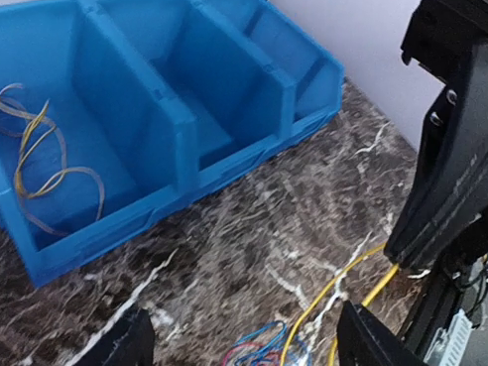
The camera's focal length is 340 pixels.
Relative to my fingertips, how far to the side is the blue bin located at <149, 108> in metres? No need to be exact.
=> 0.08 m to the left
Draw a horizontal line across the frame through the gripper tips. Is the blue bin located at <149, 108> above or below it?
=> above
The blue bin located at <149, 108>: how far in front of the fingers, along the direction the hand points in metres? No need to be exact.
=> 0.20 m
